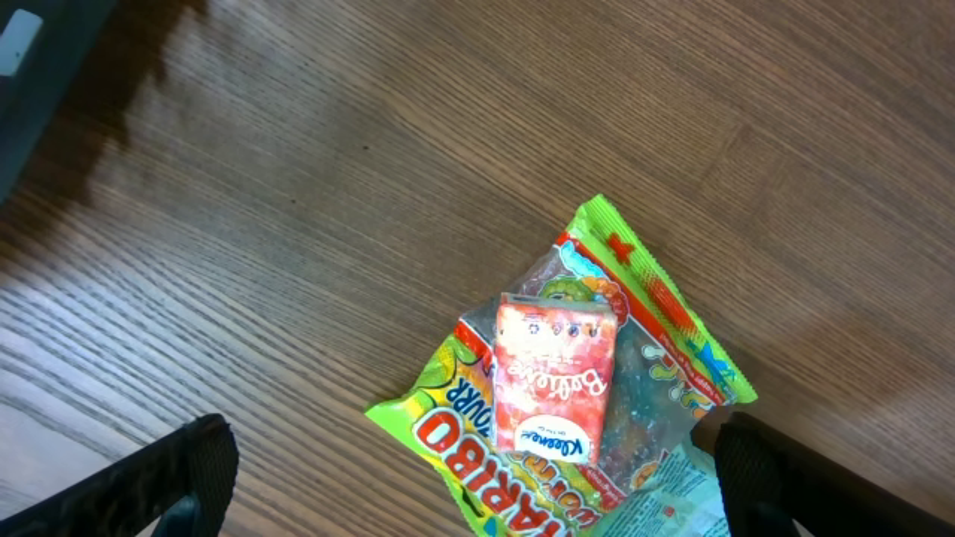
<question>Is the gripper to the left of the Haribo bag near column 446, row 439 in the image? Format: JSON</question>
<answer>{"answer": false}</answer>
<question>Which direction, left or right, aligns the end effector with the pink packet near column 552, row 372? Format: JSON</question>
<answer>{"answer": "right"}</answer>
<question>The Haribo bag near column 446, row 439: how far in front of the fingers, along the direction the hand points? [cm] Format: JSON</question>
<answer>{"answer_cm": 10.9}</answer>
